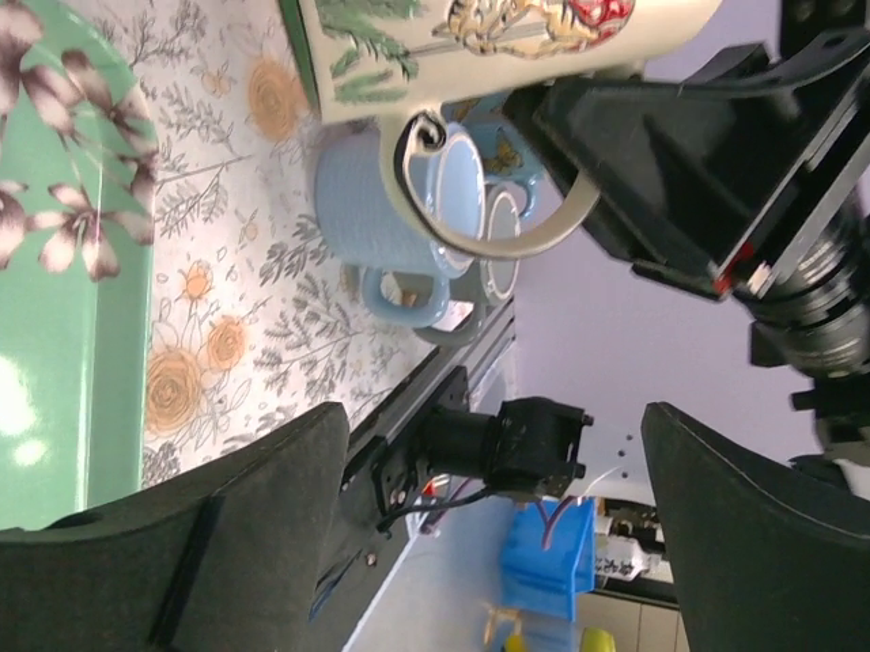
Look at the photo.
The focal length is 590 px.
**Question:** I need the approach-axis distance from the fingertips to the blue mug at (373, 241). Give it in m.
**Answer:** 0.204 m

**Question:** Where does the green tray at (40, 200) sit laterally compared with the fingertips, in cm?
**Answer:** left 16.9 cm

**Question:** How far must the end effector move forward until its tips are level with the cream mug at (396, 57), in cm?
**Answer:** 5.7 cm

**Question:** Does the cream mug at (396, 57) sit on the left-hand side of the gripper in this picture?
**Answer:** yes

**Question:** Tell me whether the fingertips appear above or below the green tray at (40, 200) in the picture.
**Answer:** below

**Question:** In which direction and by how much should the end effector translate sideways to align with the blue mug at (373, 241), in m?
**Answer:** left 0.083 m

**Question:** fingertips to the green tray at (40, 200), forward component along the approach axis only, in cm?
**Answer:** 9.2 cm

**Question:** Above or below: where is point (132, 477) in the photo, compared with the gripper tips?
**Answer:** below

